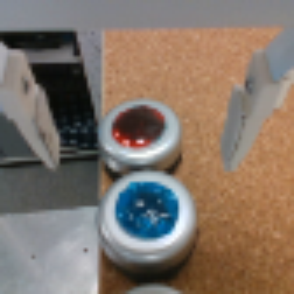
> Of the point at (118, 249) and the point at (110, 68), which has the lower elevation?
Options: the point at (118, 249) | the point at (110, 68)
the point at (110, 68)
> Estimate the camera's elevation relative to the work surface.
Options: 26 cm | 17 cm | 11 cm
26 cm
